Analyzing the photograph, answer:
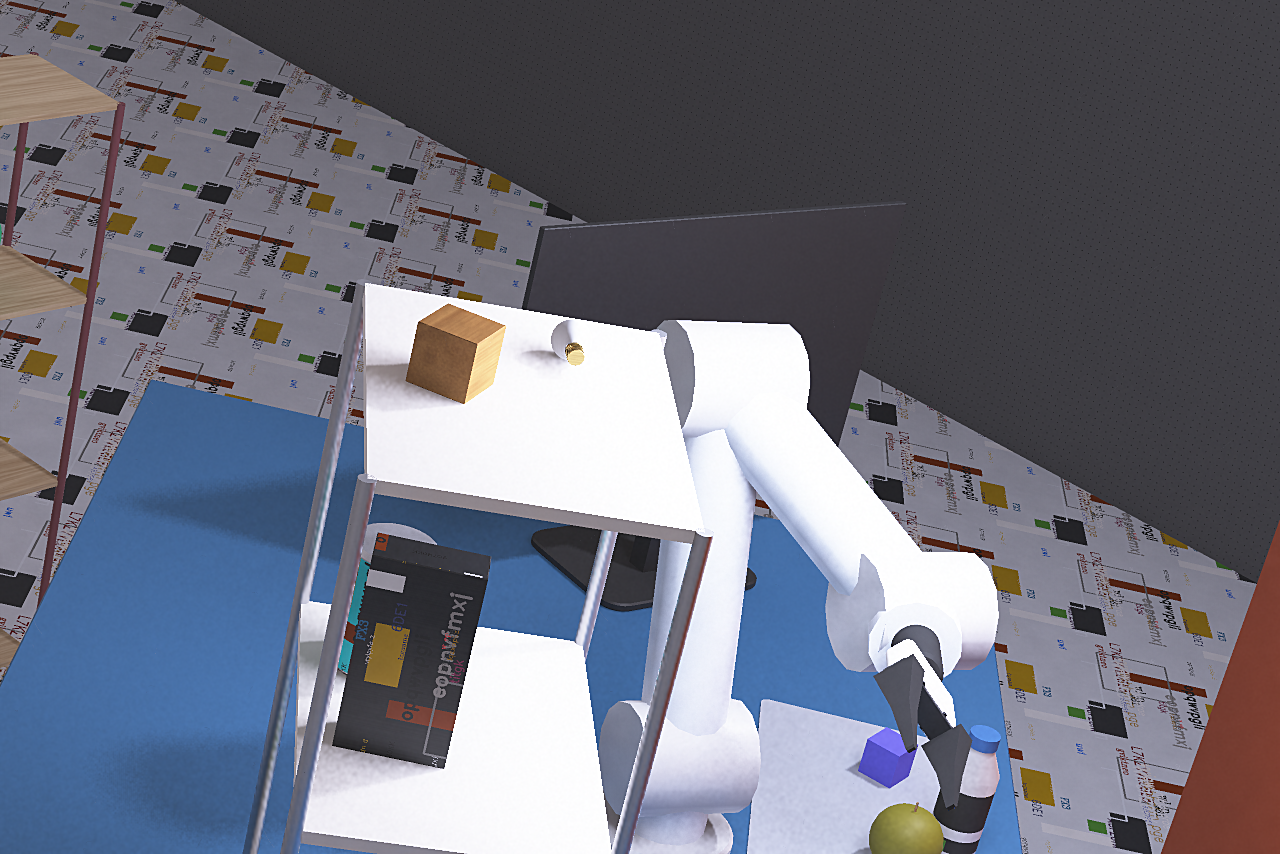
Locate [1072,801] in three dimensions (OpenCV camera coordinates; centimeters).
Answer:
(66.0, 57.2, 446.6)

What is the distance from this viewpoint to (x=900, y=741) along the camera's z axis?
9.689ft

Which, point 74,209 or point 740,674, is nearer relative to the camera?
point 740,674

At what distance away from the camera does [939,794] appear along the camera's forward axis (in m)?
2.826

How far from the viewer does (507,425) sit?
6.940 ft

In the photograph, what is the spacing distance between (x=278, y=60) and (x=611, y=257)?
12.572 feet

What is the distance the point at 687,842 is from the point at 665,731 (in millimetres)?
124

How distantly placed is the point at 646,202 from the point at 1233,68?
139.9 cm

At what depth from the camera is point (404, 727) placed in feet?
7.256

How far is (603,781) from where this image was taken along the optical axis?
2.713 m

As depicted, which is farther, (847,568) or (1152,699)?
(1152,699)

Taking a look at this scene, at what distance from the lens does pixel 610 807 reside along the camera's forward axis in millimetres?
2731

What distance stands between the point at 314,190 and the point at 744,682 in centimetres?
314.3

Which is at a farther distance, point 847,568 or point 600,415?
point 847,568

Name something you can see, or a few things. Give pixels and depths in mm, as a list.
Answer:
- bottle (972, 795): 2798 mm
- box (411, 650): 2184 mm

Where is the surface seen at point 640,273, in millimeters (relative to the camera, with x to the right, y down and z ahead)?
(1, -160, 3042)

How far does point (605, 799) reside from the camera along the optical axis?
2741 mm

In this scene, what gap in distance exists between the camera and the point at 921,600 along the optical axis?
252.4cm
